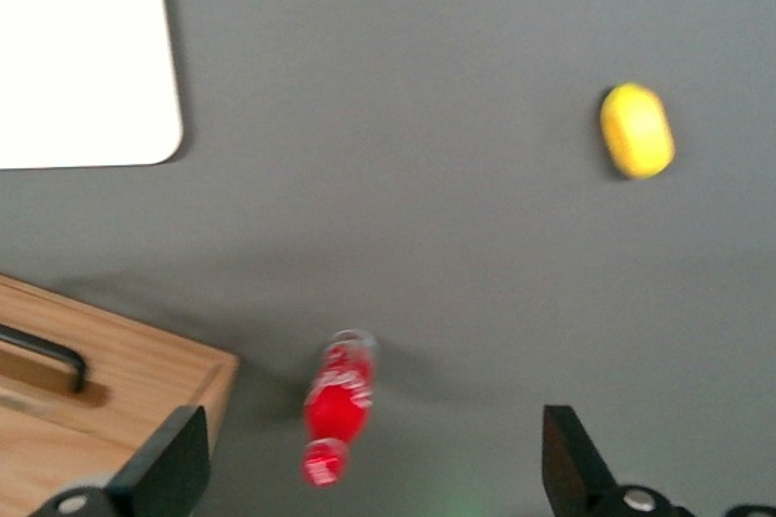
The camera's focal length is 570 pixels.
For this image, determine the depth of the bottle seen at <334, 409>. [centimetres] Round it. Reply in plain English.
From the lens, the bottle seen at <334, 409> is about 47 cm away.

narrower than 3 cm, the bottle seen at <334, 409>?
no

